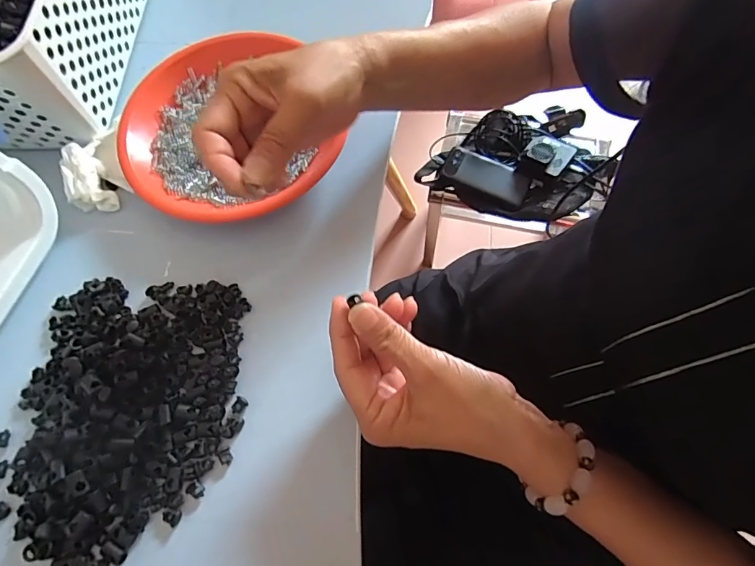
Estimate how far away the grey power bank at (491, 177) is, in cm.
80.5
